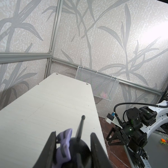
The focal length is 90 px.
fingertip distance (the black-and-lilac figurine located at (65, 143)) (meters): 0.018
